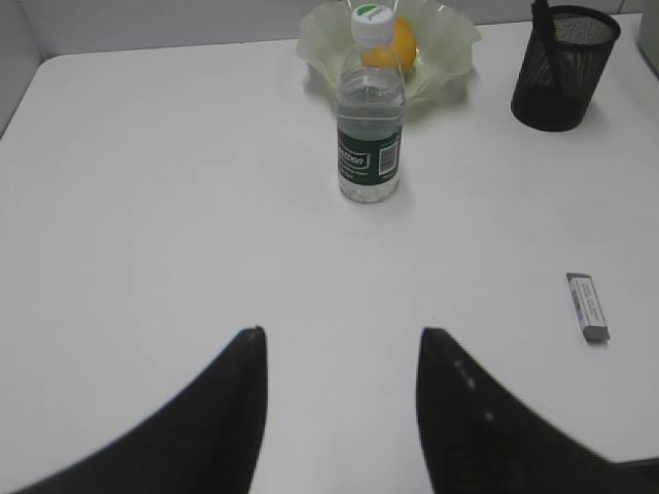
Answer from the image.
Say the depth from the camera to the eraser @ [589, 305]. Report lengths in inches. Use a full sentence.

The distance from the camera to the eraser @ [589, 305] is 15.5 in.

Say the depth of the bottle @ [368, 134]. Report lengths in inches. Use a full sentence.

The distance from the camera to the bottle @ [368, 134] is 16.6 in.

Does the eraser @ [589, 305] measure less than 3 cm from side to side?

yes

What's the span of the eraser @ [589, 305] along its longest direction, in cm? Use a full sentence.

The maximum extent of the eraser @ [589, 305] is roughly 5.8 cm.

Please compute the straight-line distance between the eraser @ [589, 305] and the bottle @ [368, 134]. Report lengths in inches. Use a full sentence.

The direct distance between the eraser @ [589, 305] and the bottle @ [368, 134] works out to 8.6 in.

